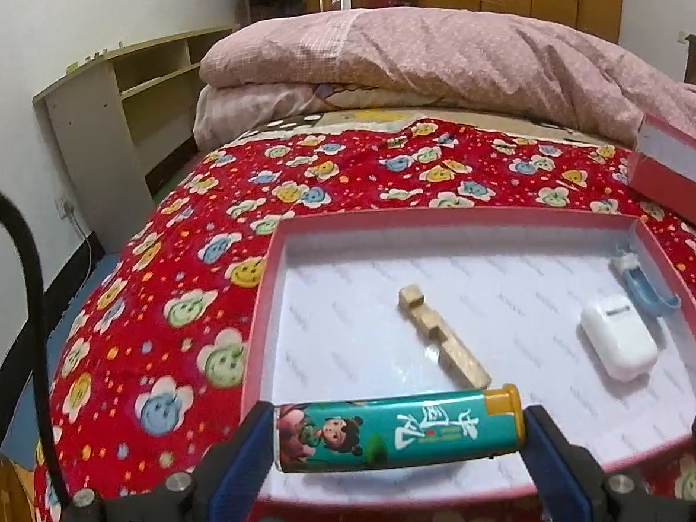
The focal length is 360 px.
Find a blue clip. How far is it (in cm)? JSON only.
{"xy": [647, 286], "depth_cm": 22.5}
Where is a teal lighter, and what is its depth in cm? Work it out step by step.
Location: (398, 434)
Edges: (395, 397), (401, 468)
Size in the image = √((401 − 395)² + (468 − 397)²) = 71 px
Actual size ≈ 2.2 cm
Depth = focal length × actual size ÷ size in the image = 360 × 2.2 ÷ 71 = 11.2 cm
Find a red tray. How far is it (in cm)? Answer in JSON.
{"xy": [261, 321], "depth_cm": 18.7}
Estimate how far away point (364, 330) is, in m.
0.21
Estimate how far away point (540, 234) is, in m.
0.25
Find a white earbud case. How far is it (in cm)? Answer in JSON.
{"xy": [620, 339], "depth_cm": 18.8}
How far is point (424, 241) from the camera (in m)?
0.25
